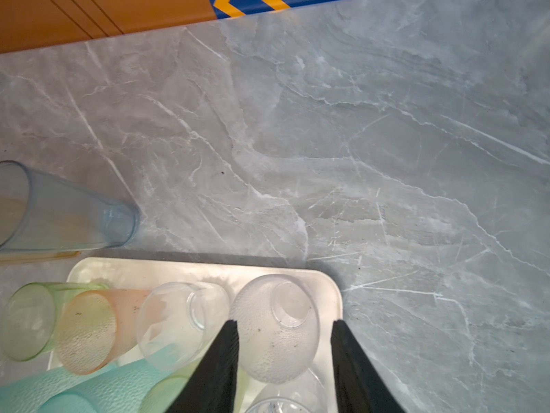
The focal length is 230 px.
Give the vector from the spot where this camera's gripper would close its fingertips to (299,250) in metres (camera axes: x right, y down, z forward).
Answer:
(0.028, 0.005, 0.203)

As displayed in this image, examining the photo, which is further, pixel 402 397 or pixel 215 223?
pixel 215 223

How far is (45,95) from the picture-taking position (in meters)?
0.457

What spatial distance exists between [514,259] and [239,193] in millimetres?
336

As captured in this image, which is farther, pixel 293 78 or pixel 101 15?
pixel 101 15

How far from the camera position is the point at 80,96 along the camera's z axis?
43.7cm

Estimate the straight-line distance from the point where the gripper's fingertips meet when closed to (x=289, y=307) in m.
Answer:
0.100

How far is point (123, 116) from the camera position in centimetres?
40.6

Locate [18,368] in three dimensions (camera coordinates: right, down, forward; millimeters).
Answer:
(-362, 214, 357)

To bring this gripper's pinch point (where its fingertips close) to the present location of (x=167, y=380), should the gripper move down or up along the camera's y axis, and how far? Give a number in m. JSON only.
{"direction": "down", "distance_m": 0.087}

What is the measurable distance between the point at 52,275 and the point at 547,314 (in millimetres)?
637

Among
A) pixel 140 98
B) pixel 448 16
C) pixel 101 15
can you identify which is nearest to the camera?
pixel 448 16

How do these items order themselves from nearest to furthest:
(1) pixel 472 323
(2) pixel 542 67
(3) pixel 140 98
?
(1) pixel 472 323 < (2) pixel 542 67 < (3) pixel 140 98

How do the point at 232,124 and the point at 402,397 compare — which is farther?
the point at 232,124

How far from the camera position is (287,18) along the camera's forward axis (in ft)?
1.221

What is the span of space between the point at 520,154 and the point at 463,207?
3.65 inches

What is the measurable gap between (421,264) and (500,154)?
161 mm

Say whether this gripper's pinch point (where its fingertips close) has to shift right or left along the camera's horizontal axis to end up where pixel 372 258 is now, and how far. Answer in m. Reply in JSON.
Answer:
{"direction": "right", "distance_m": 0.114}

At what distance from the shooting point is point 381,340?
0.260 m

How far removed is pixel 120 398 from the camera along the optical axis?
21.2 cm

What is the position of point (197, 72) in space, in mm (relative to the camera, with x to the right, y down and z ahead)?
(-129, -210, 390)

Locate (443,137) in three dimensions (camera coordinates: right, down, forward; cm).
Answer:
(21.7, -8.3, 28.4)

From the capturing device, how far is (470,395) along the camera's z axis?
23.3 centimetres

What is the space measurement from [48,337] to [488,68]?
601 millimetres

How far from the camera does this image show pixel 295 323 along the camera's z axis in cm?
18.9

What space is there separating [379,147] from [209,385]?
1.006ft

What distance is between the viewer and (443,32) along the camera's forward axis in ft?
1.017
